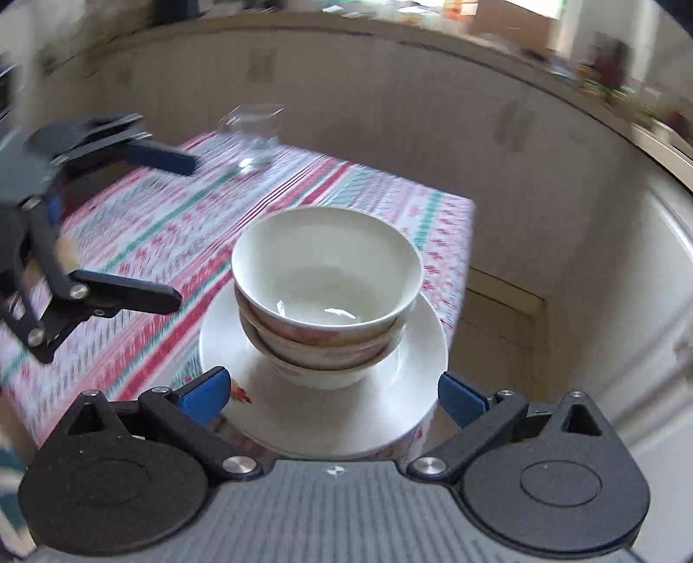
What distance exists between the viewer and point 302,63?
842 millimetres

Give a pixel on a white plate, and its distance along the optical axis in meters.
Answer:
(412,390), 0.214 meters

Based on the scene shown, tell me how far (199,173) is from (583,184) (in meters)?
1.02

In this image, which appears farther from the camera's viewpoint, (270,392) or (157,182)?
(157,182)

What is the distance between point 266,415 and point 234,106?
1.22 metres

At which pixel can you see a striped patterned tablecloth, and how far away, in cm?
(143, 234), 35.9 cm

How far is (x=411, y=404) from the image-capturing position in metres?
0.20

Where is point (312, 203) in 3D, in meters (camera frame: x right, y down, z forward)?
(-0.034, -0.131, 0.434)

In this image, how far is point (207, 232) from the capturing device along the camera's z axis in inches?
14.57

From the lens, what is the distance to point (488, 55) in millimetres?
595

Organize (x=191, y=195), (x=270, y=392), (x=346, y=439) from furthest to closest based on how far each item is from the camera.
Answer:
(x=191, y=195)
(x=270, y=392)
(x=346, y=439)

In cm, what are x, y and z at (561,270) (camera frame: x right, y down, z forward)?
(80.5, -9.7, 94.6)

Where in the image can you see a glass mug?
(254,134)

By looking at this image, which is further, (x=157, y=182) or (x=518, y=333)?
(x=518, y=333)

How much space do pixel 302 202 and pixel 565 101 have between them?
80.8cm

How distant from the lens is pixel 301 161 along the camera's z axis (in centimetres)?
52.3

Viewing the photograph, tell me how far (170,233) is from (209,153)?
252 mm

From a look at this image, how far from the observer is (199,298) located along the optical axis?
298 millimetres

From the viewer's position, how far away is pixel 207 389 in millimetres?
111

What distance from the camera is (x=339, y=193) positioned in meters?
0.46
